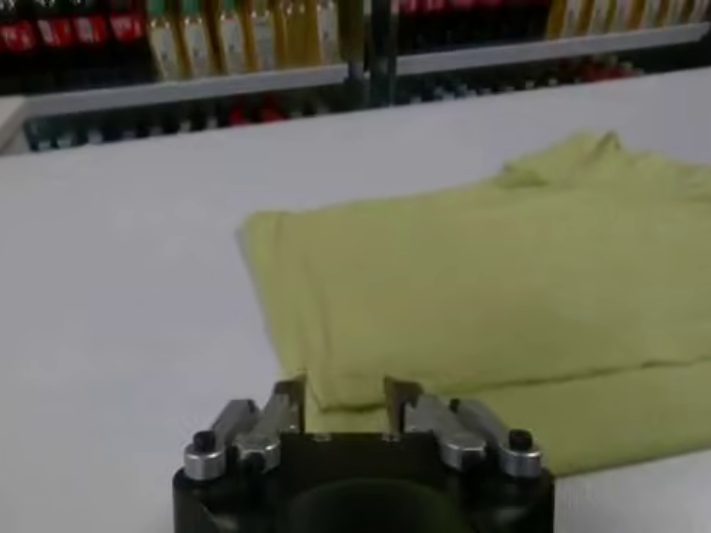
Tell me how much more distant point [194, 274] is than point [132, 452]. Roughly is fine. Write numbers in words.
Thirteen centimetres
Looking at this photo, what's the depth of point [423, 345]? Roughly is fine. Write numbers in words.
Thirty-three centimetres
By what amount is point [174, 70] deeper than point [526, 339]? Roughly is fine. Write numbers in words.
Seventy centimetres
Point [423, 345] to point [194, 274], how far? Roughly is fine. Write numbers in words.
Twenty centimetres
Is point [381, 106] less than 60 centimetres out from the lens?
No
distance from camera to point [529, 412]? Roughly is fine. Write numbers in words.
Twenty-nine centimetres
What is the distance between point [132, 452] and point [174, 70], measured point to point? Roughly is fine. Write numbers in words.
Ninety-eight centimetres
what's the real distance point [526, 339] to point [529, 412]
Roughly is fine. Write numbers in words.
Six centimetres
